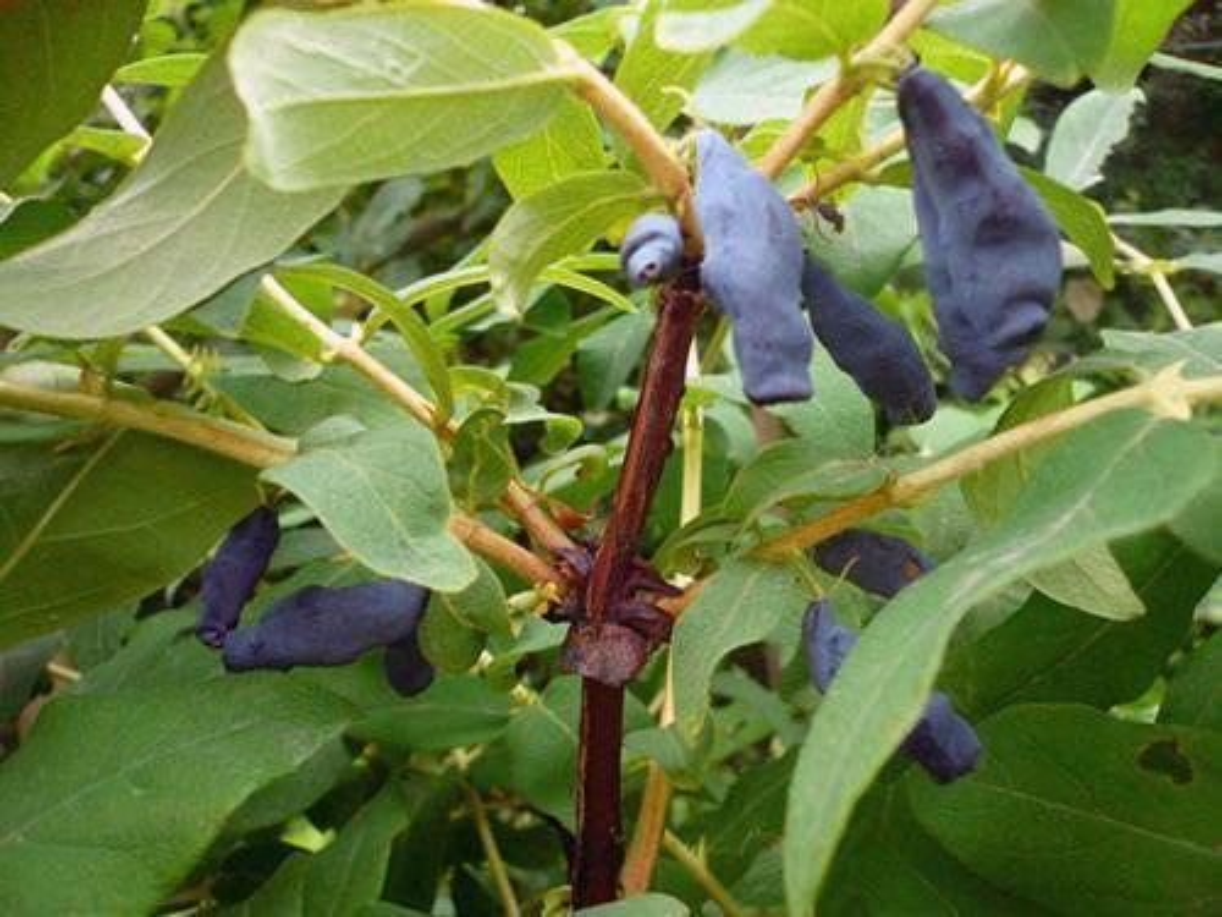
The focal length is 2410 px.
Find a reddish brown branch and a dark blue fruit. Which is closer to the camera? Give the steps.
Reddish brown branch: at (612, 590), depth ≈ 21.7 cm
Dark blue fruit: at (976, 235), depth ≈ 19.2 cm
Comparison: 19.2 < 21.7
Answer: dark blue fruit
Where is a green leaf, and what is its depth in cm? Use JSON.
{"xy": [1005, 487], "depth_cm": 21.8}
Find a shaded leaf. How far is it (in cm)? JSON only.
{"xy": [384, 502], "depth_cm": 20.4}
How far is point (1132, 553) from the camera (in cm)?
23.7
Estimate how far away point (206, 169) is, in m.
0.197
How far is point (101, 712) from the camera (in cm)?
22.6
